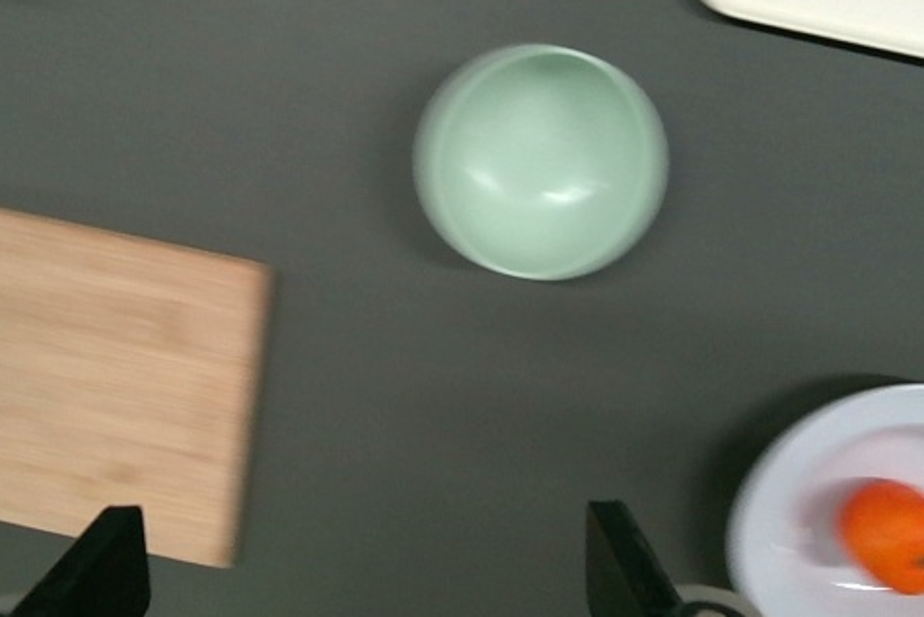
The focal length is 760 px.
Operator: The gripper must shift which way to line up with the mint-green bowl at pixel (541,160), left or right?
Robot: right
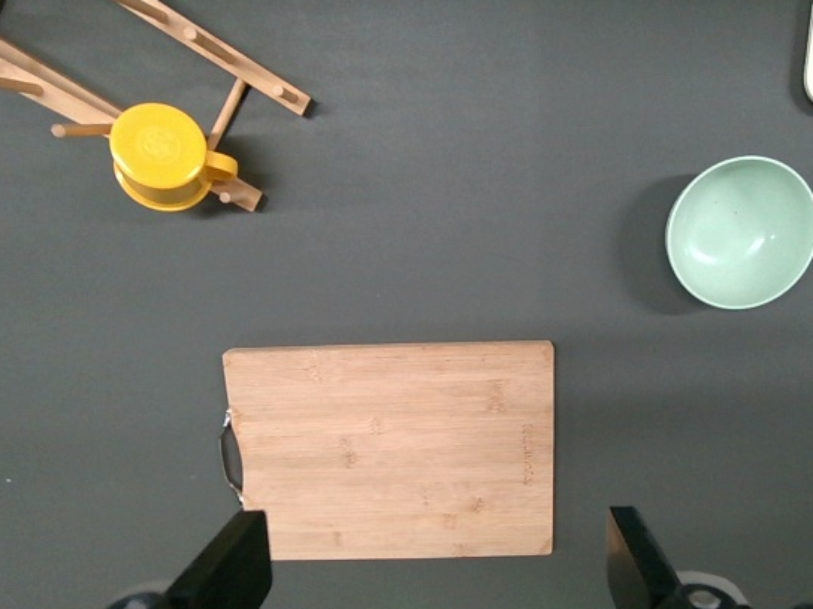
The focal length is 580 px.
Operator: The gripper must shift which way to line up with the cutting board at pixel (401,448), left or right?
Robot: left
